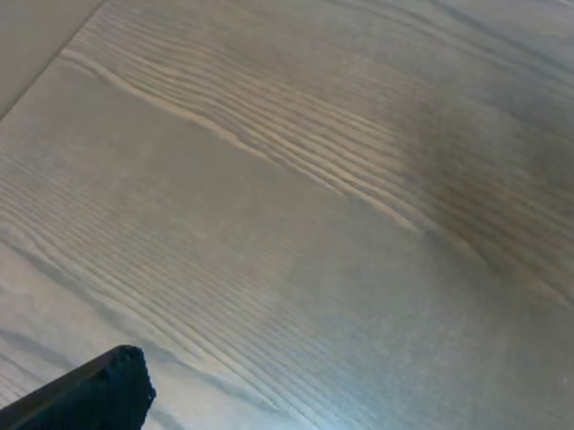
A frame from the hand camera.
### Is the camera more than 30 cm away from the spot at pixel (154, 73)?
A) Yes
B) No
A

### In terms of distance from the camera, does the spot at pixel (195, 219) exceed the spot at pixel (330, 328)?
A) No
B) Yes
B

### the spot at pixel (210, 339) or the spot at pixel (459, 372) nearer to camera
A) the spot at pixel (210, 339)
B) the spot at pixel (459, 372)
B

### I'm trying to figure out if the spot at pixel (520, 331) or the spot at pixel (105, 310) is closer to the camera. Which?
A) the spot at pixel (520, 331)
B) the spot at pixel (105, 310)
A

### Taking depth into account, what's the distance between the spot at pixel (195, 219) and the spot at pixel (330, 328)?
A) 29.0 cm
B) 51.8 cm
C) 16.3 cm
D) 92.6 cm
C

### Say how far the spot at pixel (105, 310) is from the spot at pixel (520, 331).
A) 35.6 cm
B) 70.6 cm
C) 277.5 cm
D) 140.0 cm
A

